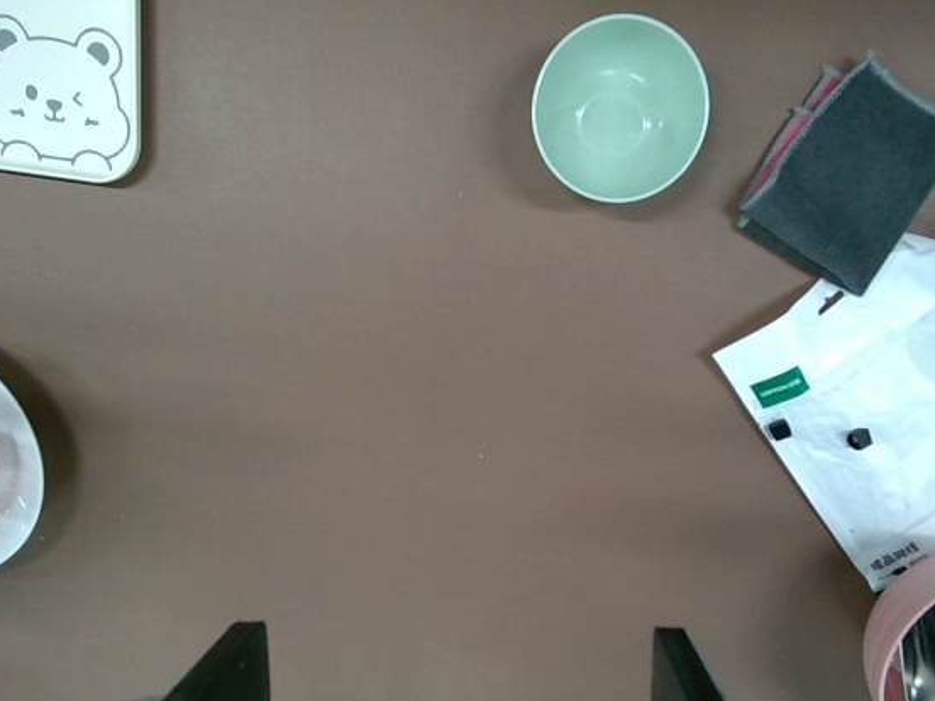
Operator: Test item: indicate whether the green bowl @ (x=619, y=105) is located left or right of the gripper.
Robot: right
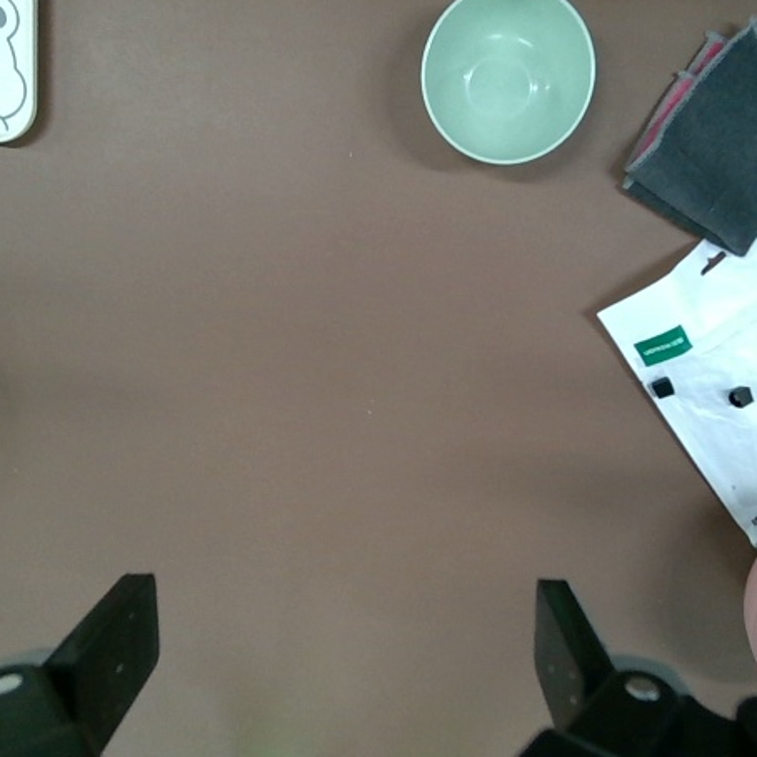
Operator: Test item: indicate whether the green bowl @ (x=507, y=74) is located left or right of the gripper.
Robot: right
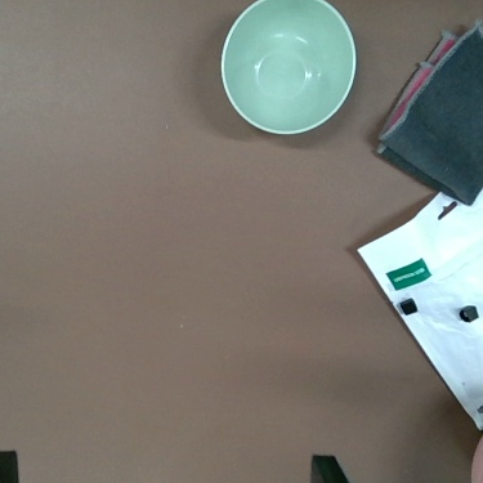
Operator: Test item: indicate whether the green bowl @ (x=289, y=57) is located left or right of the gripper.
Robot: right
